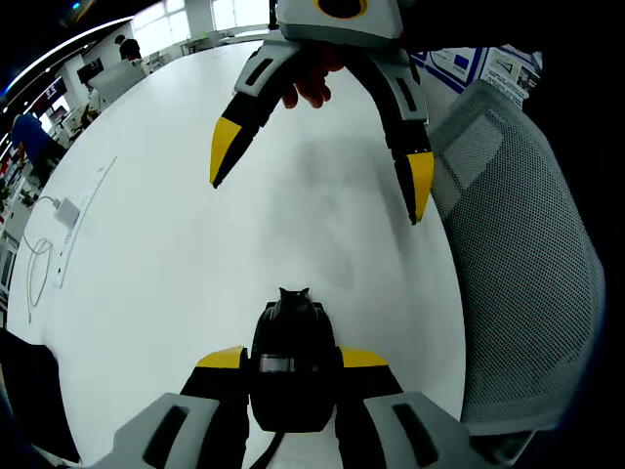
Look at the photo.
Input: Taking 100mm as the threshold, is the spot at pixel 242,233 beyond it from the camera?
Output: yep
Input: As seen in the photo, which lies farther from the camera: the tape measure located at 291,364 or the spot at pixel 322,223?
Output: spot at pixel 322,223
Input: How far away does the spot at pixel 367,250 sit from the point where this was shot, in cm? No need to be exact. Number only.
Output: 20
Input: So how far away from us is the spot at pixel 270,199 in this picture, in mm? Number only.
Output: 224
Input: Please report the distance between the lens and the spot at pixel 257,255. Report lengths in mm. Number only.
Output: 195
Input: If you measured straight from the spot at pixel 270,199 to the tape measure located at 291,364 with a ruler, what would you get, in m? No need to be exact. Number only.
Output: 0.18
